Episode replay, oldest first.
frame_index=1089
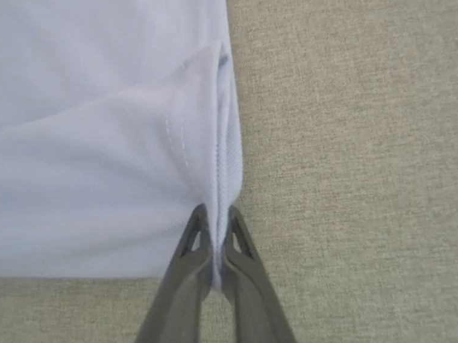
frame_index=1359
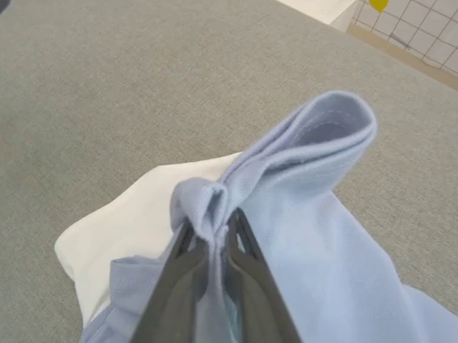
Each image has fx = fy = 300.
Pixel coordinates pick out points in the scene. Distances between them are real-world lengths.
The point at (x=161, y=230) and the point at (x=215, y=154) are 8.5 centimeters apart.
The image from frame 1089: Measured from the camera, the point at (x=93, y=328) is 13.8 centimeters away.
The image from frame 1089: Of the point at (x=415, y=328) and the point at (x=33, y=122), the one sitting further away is the point at (x=33, y=122).
